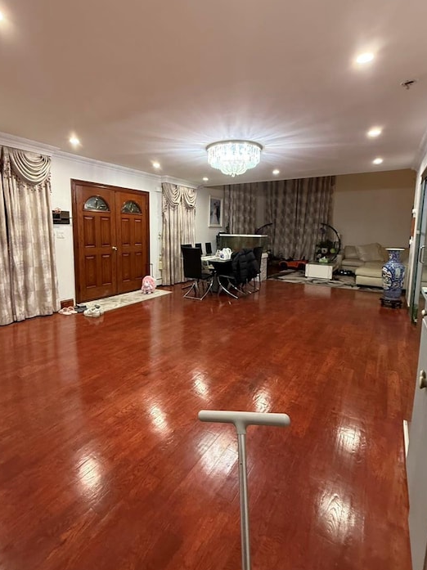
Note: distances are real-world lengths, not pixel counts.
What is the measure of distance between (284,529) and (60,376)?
214cm

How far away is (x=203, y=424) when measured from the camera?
6.97 ft

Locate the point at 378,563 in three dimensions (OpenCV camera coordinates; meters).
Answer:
(0.67, 1.13, 1.32)

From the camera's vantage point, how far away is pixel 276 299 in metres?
5.65

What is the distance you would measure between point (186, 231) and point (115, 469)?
233 inches

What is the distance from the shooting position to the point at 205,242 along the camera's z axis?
815 centimetres

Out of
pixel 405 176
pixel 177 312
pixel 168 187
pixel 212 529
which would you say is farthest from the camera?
pixel 405 176

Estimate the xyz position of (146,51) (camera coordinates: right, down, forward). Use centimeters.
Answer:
(-45, -155, 181)

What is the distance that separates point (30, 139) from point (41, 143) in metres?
0.19

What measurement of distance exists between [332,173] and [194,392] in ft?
17.9

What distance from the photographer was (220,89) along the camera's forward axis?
7.68 feet

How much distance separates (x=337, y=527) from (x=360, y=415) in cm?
98

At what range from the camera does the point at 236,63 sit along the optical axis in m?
1.96

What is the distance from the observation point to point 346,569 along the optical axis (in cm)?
129

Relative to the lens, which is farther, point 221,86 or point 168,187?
point 168,187

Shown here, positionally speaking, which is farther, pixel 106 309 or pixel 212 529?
pixel 106 309

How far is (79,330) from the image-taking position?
3825 millimetres

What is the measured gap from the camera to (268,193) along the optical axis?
10.4 m

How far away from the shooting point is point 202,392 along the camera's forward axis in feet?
8.18

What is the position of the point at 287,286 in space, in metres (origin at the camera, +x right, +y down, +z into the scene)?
(1.69, 0.01, 6.87)

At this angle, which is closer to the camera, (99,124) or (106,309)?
(99,124)

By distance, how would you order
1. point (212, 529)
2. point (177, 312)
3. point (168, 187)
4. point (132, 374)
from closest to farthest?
point (212, 529) → point (132, 374) → point (177, 312) → point (168, 187)

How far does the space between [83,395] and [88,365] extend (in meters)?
0.53
